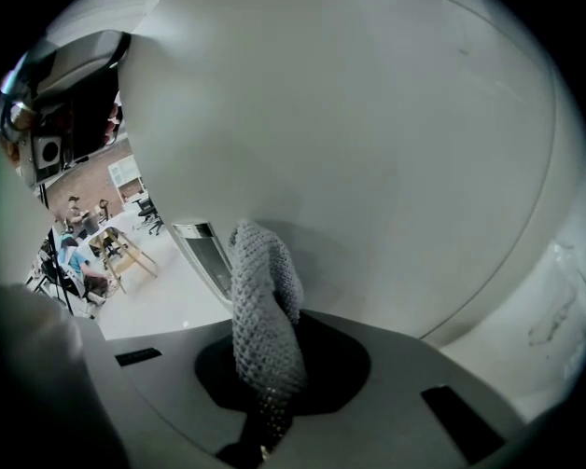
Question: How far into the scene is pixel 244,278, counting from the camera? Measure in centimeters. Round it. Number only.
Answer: 7

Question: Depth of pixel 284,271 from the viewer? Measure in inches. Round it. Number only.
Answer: 3

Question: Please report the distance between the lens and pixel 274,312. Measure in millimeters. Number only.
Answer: 65

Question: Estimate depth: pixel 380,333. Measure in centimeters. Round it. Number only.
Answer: 6

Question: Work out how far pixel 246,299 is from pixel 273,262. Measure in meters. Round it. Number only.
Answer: 0.03

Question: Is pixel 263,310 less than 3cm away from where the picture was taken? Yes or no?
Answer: No

